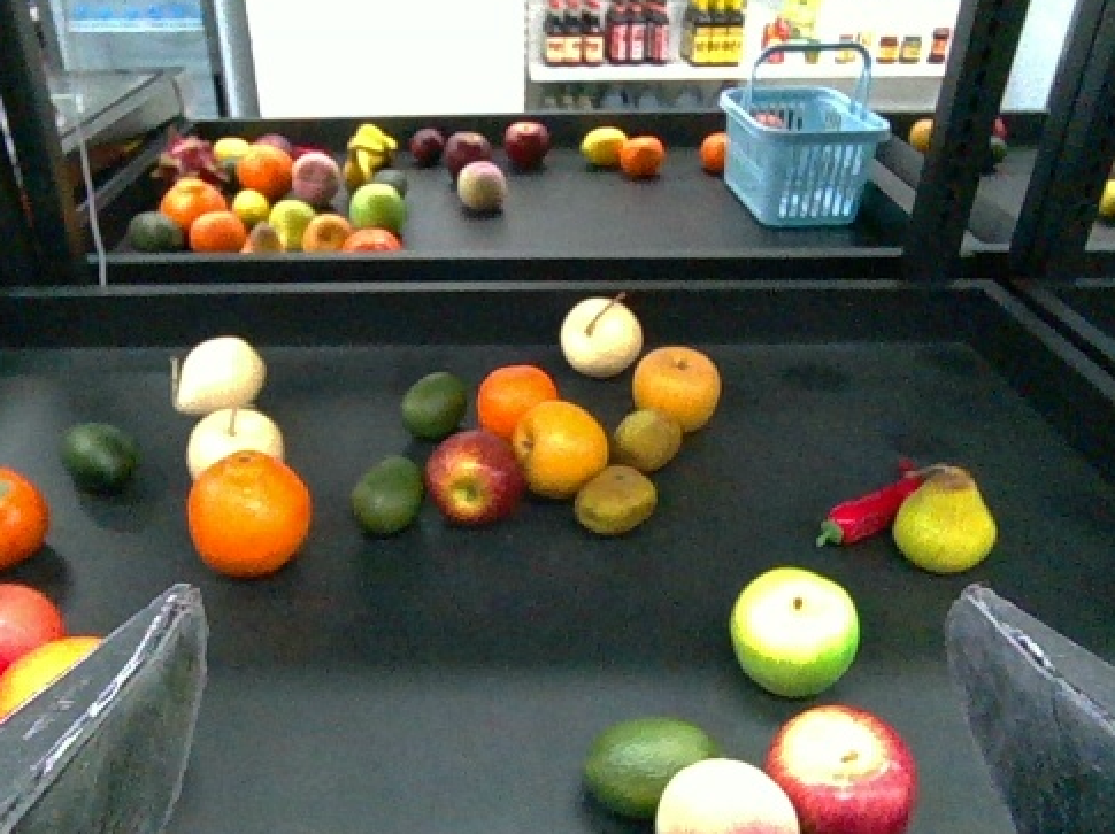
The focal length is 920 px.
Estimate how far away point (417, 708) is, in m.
0.615
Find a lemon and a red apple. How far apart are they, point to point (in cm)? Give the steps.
Lemon: at (603, 141), depth ~ 173.4 cm
Red apple: at (840, 761), depth ~ 49.7 cm
Offset in the image plane ~ 71.3 cm
Depth offset = 173.4 - 49.7 = 123.7 cm
Straight-line distance = sqrt(offset in the image plane**2 + depth offset**2) = sqrt(71.3**2 + 123.7**2) = 142.8 cm
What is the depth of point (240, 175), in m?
1.543
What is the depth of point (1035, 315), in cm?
99.3
